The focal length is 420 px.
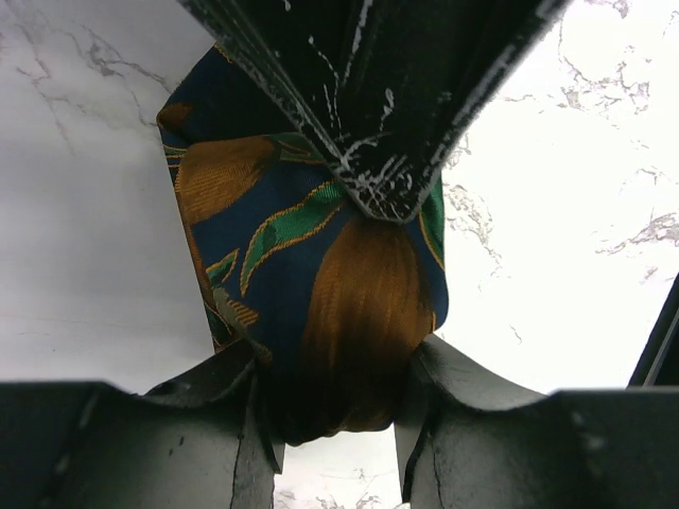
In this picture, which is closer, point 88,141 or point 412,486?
point 412,486

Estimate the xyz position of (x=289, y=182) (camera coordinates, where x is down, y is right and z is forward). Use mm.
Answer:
(-17, -13, 94)

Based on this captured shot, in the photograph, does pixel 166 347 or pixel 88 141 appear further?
pixel 166 347

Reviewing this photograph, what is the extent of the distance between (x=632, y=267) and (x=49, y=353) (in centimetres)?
24.1

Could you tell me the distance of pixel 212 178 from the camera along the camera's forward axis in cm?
9.6

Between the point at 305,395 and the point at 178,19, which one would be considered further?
the point at 178,19

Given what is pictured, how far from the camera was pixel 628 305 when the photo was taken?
197mm

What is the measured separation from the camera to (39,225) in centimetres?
12.8

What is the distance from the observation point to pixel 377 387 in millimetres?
99

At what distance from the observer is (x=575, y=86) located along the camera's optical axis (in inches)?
6.18

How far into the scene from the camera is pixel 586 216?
0.578 feet

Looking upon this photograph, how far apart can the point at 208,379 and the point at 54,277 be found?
8.8 centimetres

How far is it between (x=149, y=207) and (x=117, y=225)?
12mm

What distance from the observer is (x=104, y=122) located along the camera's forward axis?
124 mm

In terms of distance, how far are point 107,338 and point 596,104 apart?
7.96 inches

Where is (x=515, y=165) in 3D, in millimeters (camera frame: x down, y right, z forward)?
(-35, 66, 161)

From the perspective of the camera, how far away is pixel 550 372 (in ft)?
0.65

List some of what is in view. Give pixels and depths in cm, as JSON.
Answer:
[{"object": "roll", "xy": [318, 265], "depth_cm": 9.1}]
